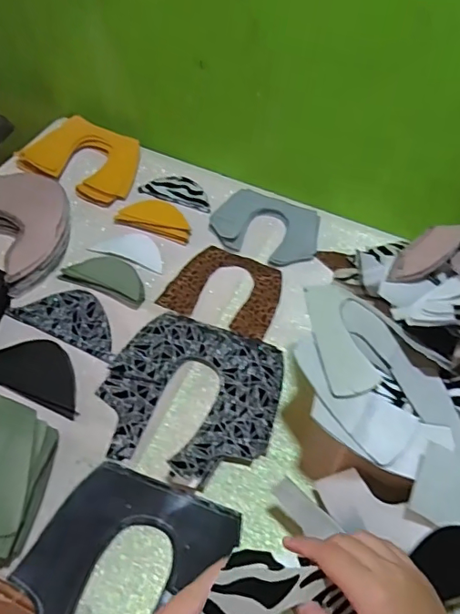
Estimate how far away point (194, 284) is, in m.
0.682
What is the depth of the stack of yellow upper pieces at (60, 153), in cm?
78.9
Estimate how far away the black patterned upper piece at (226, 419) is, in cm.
57.0
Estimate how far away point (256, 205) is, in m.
0.738
